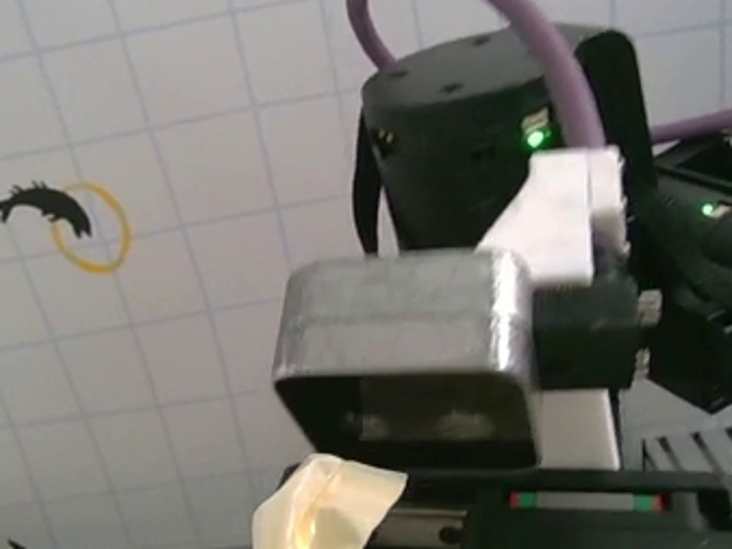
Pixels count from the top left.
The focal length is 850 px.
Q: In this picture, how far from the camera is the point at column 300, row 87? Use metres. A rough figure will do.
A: about 0.66 m
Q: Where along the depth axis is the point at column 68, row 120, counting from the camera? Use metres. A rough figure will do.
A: about 0.66 m
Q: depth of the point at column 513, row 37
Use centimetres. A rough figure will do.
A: about 24 cm
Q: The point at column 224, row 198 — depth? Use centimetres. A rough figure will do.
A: about 69 cm
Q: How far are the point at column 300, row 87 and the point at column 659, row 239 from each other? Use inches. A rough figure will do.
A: about 18 in
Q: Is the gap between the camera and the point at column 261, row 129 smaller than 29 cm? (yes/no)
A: no
